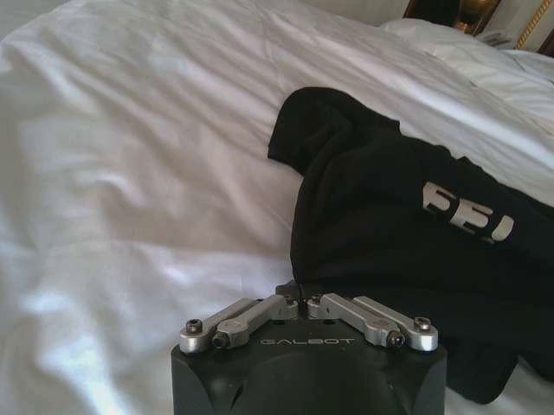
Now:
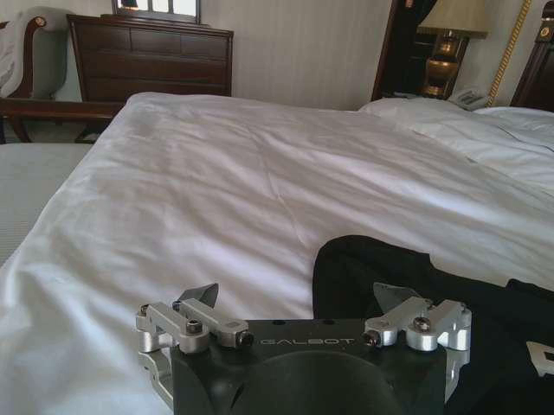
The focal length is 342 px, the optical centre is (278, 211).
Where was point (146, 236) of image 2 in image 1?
[132, 49]
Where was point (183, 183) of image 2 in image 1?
[178, 28]
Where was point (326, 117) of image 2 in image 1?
[341, 20]
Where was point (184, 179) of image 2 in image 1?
[180, 25]
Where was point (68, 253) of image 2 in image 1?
[53, 43]
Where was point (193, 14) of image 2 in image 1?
out of view
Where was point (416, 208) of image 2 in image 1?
[401, 98]
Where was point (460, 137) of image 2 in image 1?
[469, 60]
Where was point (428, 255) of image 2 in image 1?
[397, 124]
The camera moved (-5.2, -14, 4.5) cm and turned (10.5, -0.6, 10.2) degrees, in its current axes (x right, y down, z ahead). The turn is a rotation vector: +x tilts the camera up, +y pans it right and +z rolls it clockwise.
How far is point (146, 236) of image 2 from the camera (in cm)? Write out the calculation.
In image 1: (132, 49)
Lens distortion: small
Without the rotation = (132, 49) rotated by (-10.5, 0.6, -10.2) degrees = (125, 146)
Shift in y = 146 − 236 = -90 px
Pixels from centre = 146 − 211 = -65 px
Depth = (focal length × move down − pixels from centre × move ahead) / shift = (342 × (-14) − (-65) × 4.5) / (-90) = (-4788 − (-292.5)) / (-90) = -4495.5 / (-90) = 50.0 cm
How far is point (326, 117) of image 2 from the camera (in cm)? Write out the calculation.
In image 1: (341, 20)
Lens distortion: small
Without the rotation = (341, 20) rotated by (-10.5, 0.6, -10.2) degrees = (313, 87)
Shift in y = 87 − 117 = -30 px
Pixels from centre = 87 − 211 = -124 px
Depth = (focal length × move down − pixels from centre × move ahead) / shift = (342 × (-14) − (-124) × 4.5) / (-30) = (-4788 − (-558)) / (-30) = -4230 / (-30) = 141.0 cm
